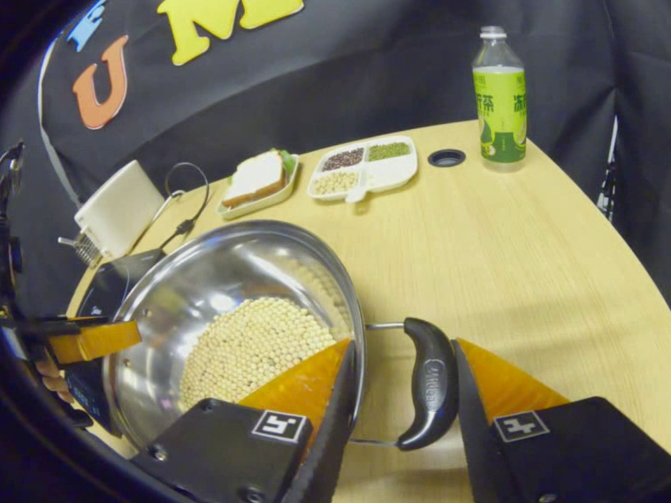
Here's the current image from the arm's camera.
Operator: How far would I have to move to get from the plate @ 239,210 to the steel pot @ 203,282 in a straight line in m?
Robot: 0.195 metres.
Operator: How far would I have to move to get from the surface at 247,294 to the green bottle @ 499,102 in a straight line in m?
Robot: 0.348 metres.
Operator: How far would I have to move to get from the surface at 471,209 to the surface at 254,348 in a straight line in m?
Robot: 0.264 metres.
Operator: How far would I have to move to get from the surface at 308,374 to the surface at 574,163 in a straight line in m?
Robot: 0.841 metres.
